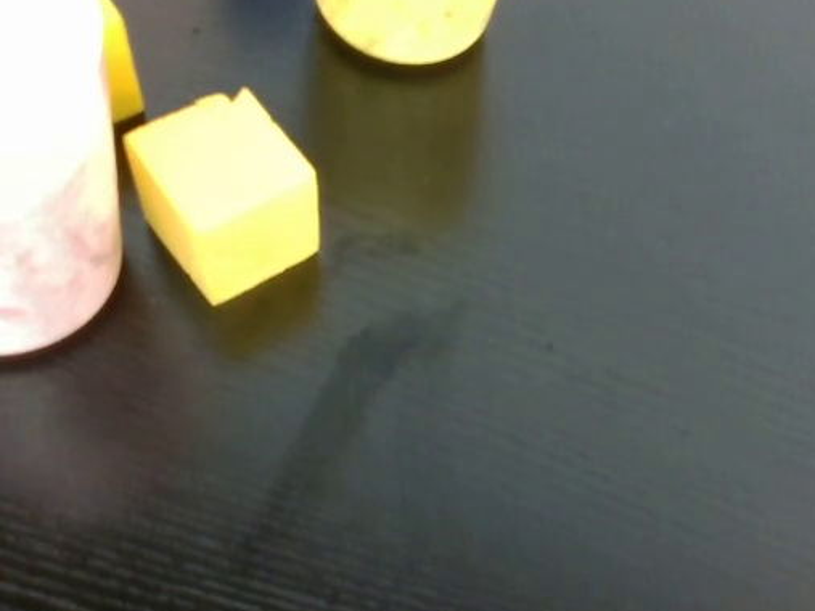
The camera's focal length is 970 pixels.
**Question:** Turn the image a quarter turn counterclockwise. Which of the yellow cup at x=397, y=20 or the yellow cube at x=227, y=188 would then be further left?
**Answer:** the yellow cup

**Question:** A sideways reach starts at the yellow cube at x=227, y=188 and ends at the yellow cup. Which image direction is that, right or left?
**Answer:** right

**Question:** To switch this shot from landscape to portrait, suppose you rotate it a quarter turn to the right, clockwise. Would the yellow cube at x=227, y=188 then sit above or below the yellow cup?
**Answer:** above

